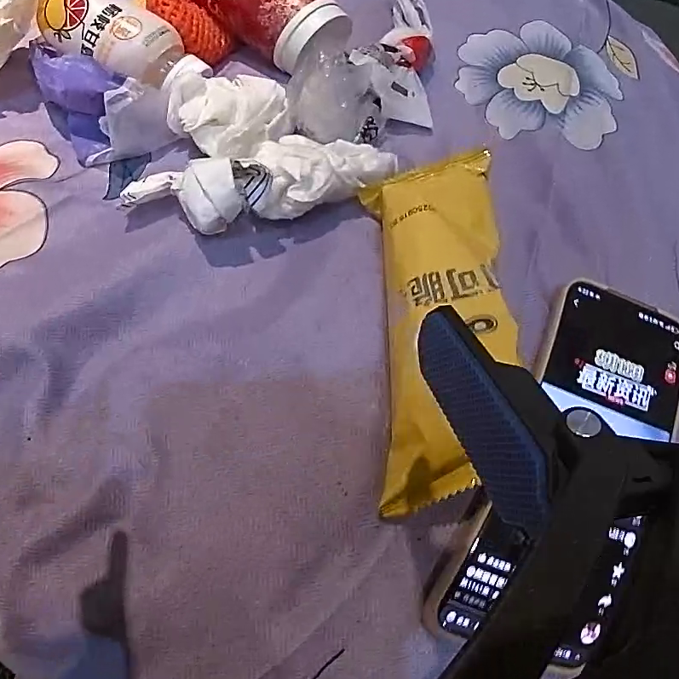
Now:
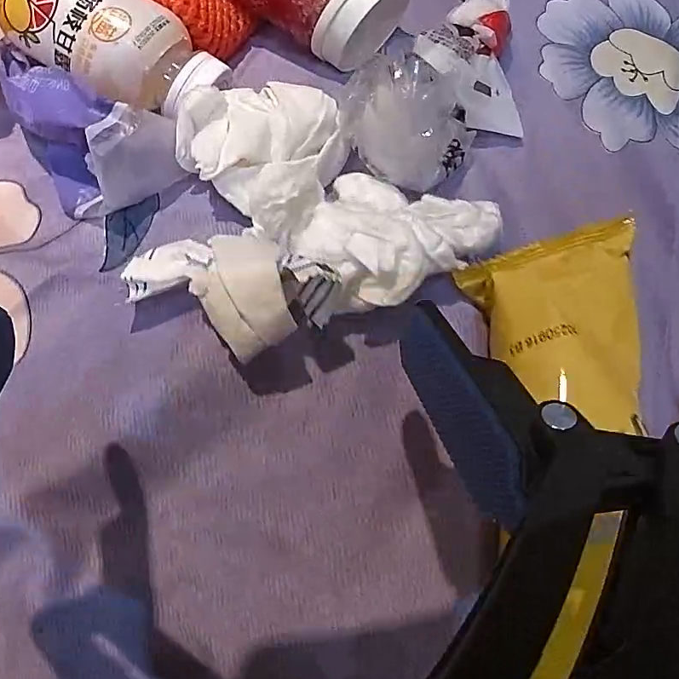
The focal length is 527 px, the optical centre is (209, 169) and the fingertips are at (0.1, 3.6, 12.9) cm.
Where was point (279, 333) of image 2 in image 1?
[230, 207]
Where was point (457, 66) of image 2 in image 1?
[373, 64]
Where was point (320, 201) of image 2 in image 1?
[265, 140]
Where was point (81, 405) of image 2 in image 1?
[82, 271]
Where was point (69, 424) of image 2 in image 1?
[73, 283]
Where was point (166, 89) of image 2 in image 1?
[163, 77]
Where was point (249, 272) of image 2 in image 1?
[212, 166]
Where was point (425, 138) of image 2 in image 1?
[343, 109]
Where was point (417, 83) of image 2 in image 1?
[336, 68]
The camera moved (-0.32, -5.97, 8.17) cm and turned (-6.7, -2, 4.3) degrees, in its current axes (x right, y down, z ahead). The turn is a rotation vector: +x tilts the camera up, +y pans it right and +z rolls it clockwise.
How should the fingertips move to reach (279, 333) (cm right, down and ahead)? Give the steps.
Same point in image 1: (230, 207)
Lens distortion: small
With the camera's turn undone = (230, 207) rotated by (6.7, 2, -4.3) degrees = (249, 143)
Disparity in y = 143 - 333 = -190 px
Pixels from centre = 143 - 169 = -26 px
Depth = (focal length × move down - pixels from centre × move ahead) / disparity = (527 × (-5.97) - (-26) × 8.17) / (-190) = (-3146.19 - (-212.42)) / (-190) = -2933.77 / (-190) = 15.4 cm
Right of the camera ≈ 2.1 cm
Down from the camera ≈ 5.0 cm
From the fingertips = (right, down, depth) - fingertips = (2.1, 5.0, 15.4) - (0.1, 3.6, 12.9) = (2.0, 1.4, 2.5) cm
Would the fingertips close on that exact spot? no
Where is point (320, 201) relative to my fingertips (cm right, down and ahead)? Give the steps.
Same point in image 1: (265, 140)
Lens distortion: small
With the camera's turn undone = (265, 140) rotated by (6.7, 2, -4.3) degrees = (280, 72)
Disparity in y = 72 - 201 = -129 px
Pixels from centre = 72 - 169 = -97 px
Depth = (focal length × move down - pixels from centre × move ahead) / disparity = (527 × (-5.97) - (-97) × 8.17) / (-129) = (-3146.19 - (-792.49)) / (-129) = -2353.7 / (-129) = 18.2 cm
Right of the camera = (x - centre x) × depth / focal length = (320 - 209) × 18.2 / 527 = 3.8 cm
Down from the camera = (y - centre y) × depth / focal length = (201 - 169) × 18.2 / 527 = 1.1 cm
From the fingertips = (right, down, depth) - fingertips = (3.8, 1.1, 18.2) - (0.1, 3.6, 12.9) = (3.7, -2.5, 5.3) cm
Would the fingertips close on that exact spot? no
